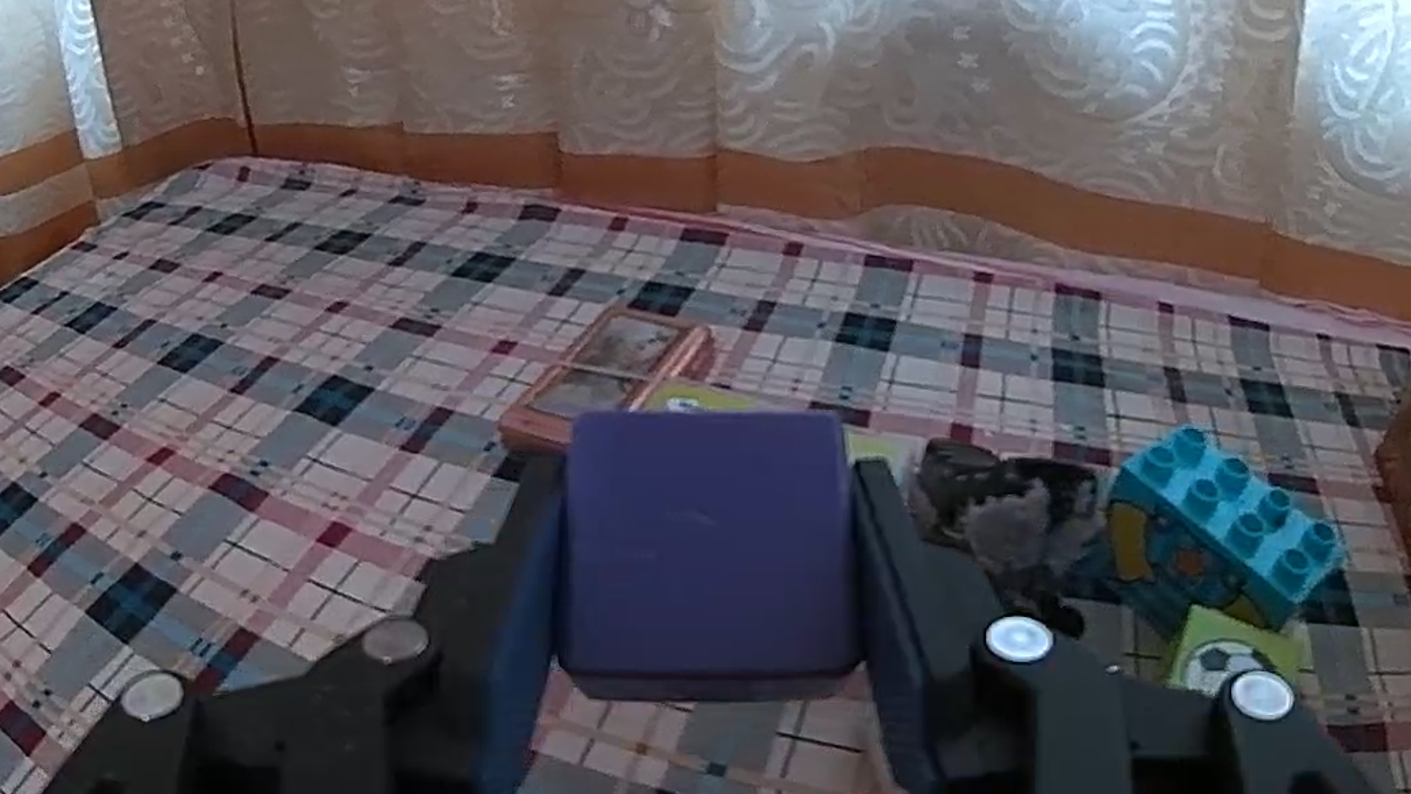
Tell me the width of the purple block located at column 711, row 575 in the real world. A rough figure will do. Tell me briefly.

That'd be about 4 cm.

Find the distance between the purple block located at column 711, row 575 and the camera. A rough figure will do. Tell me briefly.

Approximately 10 cm.

